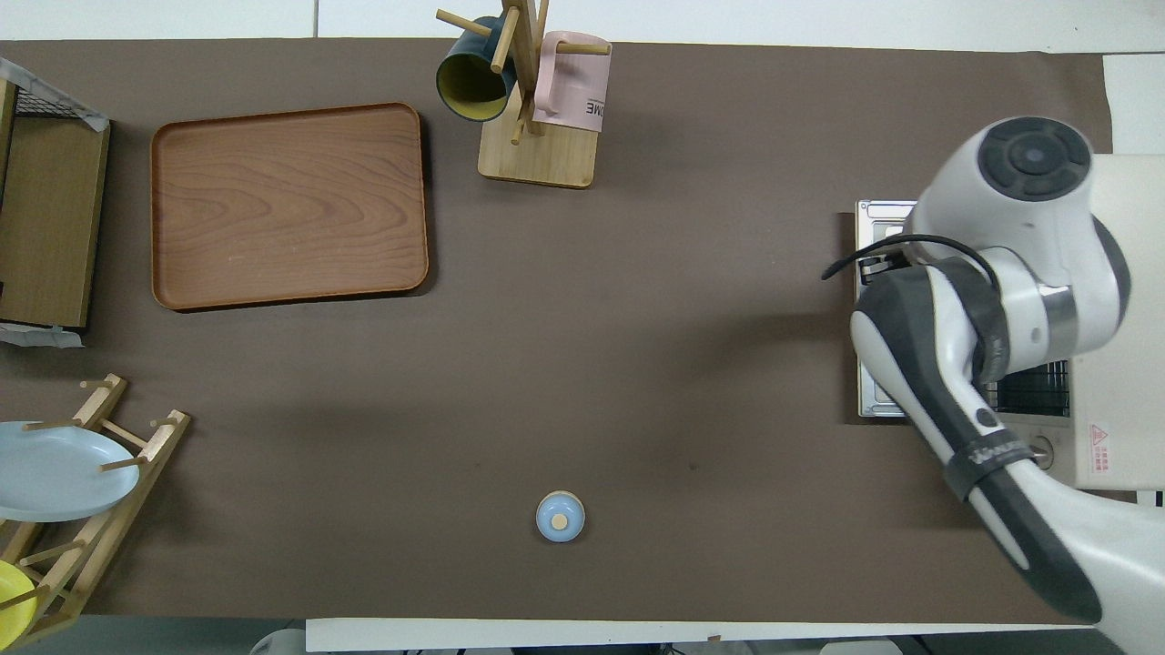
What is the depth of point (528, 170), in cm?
86.2
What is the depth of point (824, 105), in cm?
88.4
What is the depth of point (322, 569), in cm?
81.7
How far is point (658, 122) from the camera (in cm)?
87.9
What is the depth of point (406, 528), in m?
0.83
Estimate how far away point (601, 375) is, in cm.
84.8
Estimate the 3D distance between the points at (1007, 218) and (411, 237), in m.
0.68
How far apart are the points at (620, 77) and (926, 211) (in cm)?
53.5
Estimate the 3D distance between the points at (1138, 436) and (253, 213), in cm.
108.4
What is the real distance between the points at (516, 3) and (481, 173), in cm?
32.1
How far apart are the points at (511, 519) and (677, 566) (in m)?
0.23
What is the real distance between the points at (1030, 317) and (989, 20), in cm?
70.1
